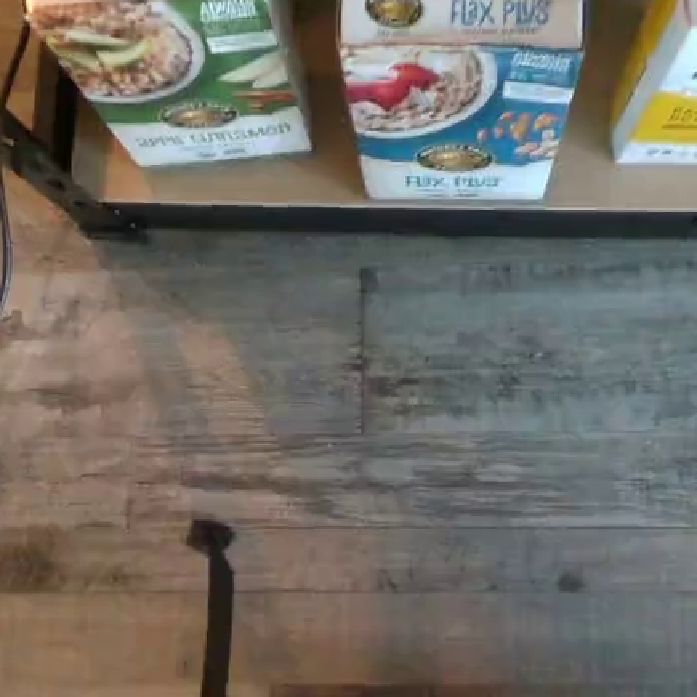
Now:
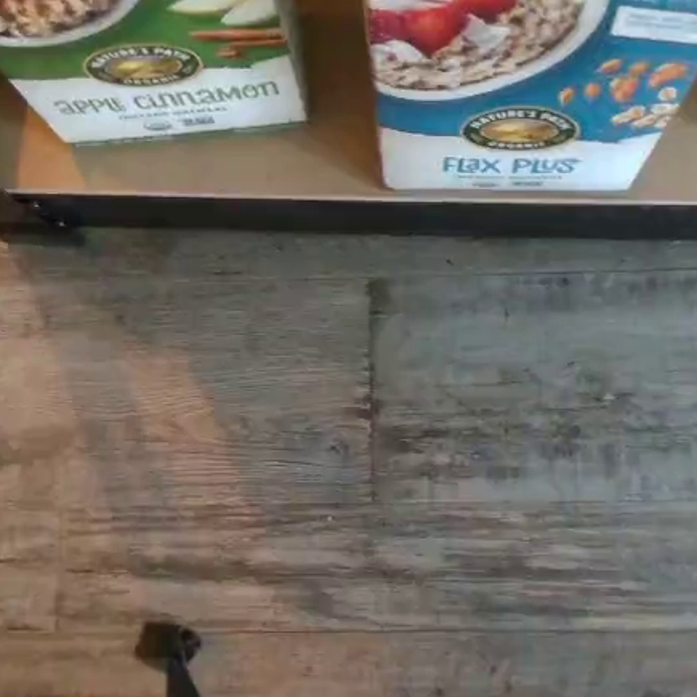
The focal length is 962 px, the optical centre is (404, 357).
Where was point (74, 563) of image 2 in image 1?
[140, 477]
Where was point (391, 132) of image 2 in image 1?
[368, 159]
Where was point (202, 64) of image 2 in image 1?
[238, 113]
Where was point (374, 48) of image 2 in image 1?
[350, 106]
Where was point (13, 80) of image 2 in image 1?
[109, 124]
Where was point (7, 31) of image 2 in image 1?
[110, 93]
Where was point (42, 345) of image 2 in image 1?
[117, 316]
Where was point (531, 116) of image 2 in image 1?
[460, 148]
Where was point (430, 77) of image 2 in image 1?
[389, 123]
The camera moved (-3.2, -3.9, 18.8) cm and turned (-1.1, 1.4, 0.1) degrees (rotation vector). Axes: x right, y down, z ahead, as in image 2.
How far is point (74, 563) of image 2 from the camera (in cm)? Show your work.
Match in image 1: (140, 477)
Lens distortion: small
Without the rotation = (140, 477) rotated by (1.1, -1.4, -0.1) degrees = (115, 460)
Parallax in y = 460 - 563 = -103 px
Pixels from centre = 460 - 357 = 103 px
Depth = (focal length × move down - pixels from centre × move ahead) / parallax = (962 × (-3.9) - 103 × 18.8) / (-103) = (-3751.8 - 1936.4) / (-103) = -5688.2 / (-103) = 55.2 cm
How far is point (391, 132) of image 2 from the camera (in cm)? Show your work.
Match in image 1: (368, 159)
Lens distortion: small
Without the rotation = (368, 159) rotated by (1.1, -1.4, -0.1) degrees = (344, 139)
Parallax in x = 344 - 391 = -47 px
Pixels from centre = 344 - 404 = -60 px
Depth = (focal length × move right - pixels from centre × move ahead) / parallax = (962 × (-3.2) - (-60) × 18.8) / (-47) = (-3078.4 - (-1128)) / (-47) = -1950.4 / (-47) = 41.5 cm
